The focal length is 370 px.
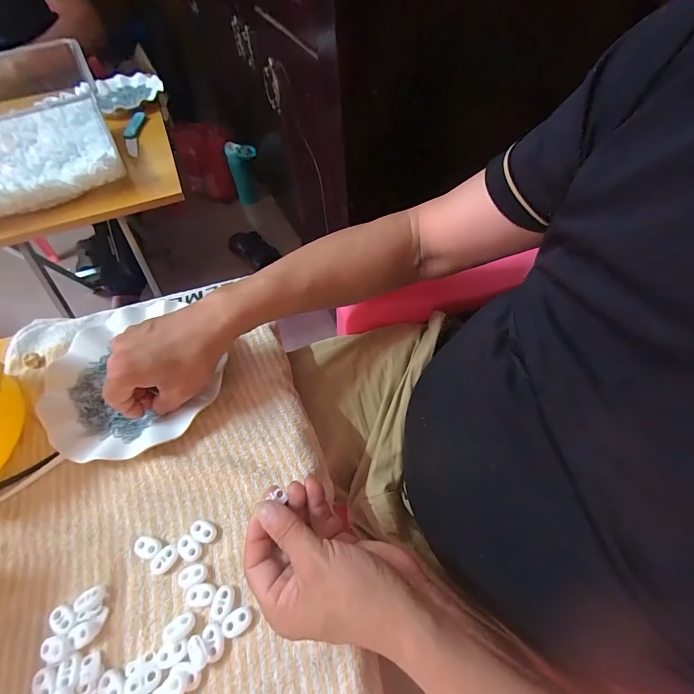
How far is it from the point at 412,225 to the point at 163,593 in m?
0.396

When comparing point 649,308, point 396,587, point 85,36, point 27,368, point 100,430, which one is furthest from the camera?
point 85,36

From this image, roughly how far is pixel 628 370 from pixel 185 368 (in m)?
0.320

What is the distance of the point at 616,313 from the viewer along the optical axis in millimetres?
218

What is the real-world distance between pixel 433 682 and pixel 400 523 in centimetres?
15.4

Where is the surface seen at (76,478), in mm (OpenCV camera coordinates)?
(-255, 124, 346)

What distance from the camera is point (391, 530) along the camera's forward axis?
0.355m

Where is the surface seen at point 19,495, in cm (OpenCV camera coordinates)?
(-30.2, 13.7, 34.0)

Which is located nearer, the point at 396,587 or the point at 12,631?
the point at 396,587

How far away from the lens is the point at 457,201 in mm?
355

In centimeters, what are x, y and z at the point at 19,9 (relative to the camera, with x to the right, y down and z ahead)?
(-82.1, -84.5, 92.4)

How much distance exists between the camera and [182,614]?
0.278m

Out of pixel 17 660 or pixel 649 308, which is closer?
pixel 649 308

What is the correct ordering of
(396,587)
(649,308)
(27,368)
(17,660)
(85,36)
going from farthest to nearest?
1. (85,36)
2. (27,368)
3. (17,660)
4. (396,587)
5. (649,308)

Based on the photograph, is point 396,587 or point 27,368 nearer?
point 396,587

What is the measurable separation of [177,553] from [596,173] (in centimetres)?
41.6

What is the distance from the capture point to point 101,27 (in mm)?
1073

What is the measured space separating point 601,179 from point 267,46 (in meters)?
0.981

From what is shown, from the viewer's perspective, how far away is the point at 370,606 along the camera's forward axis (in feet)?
0.721

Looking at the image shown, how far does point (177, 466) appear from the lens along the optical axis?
34.4 centimetres

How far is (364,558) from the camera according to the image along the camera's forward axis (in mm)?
235

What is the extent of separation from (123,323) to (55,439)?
14.4 cm

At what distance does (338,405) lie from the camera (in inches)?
17.07
